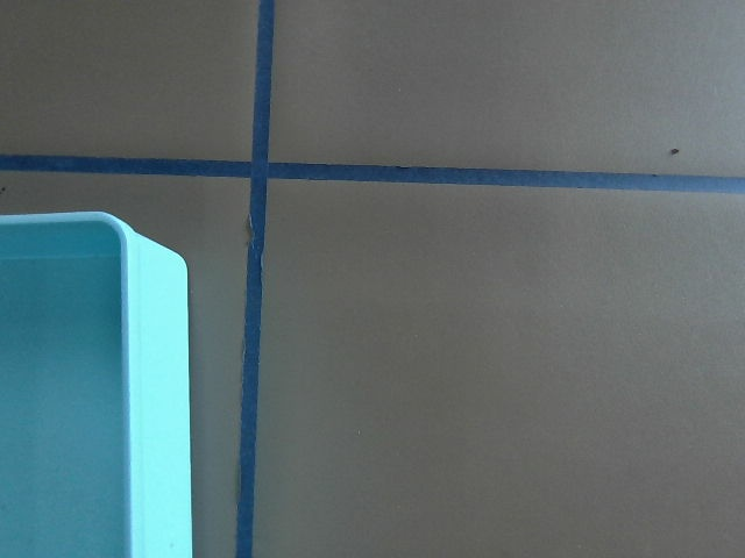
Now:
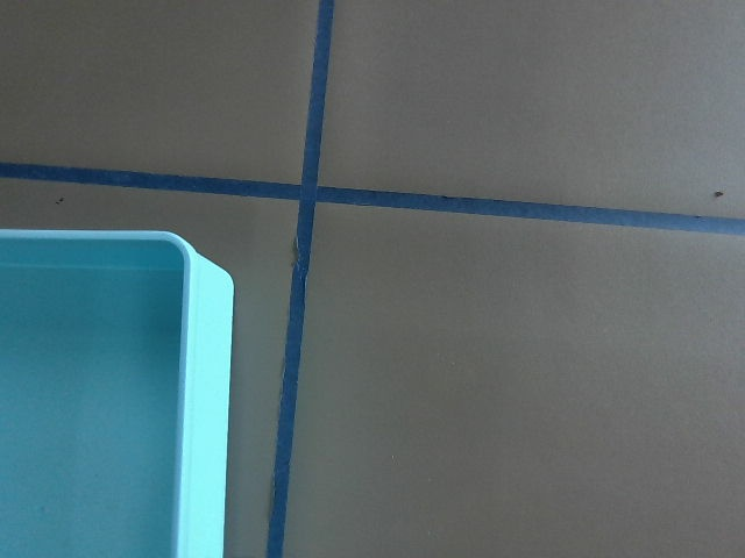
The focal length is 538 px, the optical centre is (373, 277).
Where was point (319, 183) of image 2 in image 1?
[270, 159]
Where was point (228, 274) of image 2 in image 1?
[180, 257]
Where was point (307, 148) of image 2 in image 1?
[256, 123]
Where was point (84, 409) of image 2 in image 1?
[40, 403]
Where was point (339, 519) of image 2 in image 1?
[308, 498]
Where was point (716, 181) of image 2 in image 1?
[672, 139]
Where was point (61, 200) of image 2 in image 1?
[2, 189]
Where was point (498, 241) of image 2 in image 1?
[456, 209]
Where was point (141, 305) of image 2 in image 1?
[92, 293]
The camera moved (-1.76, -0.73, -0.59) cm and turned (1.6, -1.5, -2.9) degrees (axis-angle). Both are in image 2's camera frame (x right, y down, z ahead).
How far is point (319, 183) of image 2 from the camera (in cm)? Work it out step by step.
Same point in image 1: (270, 159)
Lens distortion: small
Corrected for the turn = (270, 159) rotated by (-1.6, 1.5, 2.9) degrees = (291, 171)
Shift in x = 291 - 319 = -28 px
Pixels from centre = 291 - 373 = -82 px
Depth = (focal length · move right - pixels from centre · move ahead) / shift = (538 · (-1.76) - (-82) · (-0.59)) / (-28) = (-946.88 - 48.38) / (-28) = -995.26 / (-28) = 35.5 cm
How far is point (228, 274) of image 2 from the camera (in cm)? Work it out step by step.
Same point in image 1: (180, 257)
Lens distortion: small
Corrected for the turn = (180, 257) rotated by (-1.6, 1.5, 2.9) degrees = (197, 263)
Shift in x = 197 - 228 = -31 px
Pixels from centre = 197 - 373 = -176 px
Depth = (focal length · move right - pixels from centre · move ahead) / shift = (538 · (-1.76) - (-176) · (-0.59)) / (-31) = (-946.88 - 103.84) / (-31) = -1050.72 / (-31) = 33.9 cm
